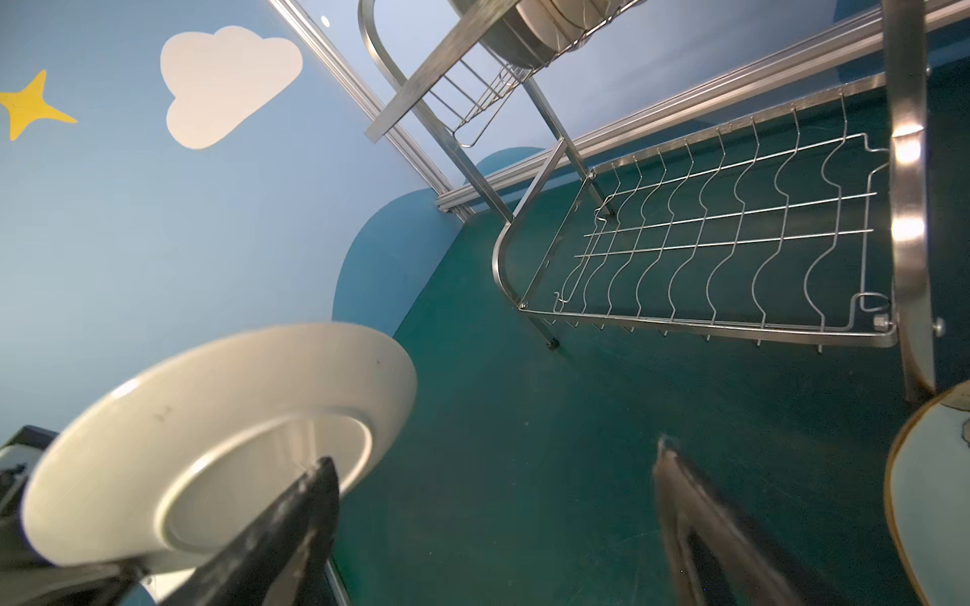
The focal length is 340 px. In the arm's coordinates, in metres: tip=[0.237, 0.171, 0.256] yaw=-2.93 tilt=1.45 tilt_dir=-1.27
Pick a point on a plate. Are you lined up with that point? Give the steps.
Plate: pixel (173, 461)
Going straight down, the gripper lands: below the image
Gap right in the image ≈ -0.162 m
Gap up in the image ≈ 0.040 m
Image right, in the arm's axes = (cos(yaw), sin(yaw)) = (cos(-2.93), sin(-2.93)) = (-0.978, -0.210)
Image up, in the arm's axes = (-sin(yaw), cos(yaw)) = (0.210, -0.978)
Move = gap right · image right + gap up · image up = -0.162 · (-0.978, -0.210) + 0.040 · (0.210, -0.978) = (0.167, -0.005) m
Target = tip + move = (0.237, 0.171) + (0.167, -0.005) = (0.404, 0.166) m
Distance to move = √(0.167² + (-0.005)²) = 0.167 m
Lined up (within 0.02 m)? 0.167 ≥ 0.02, so no
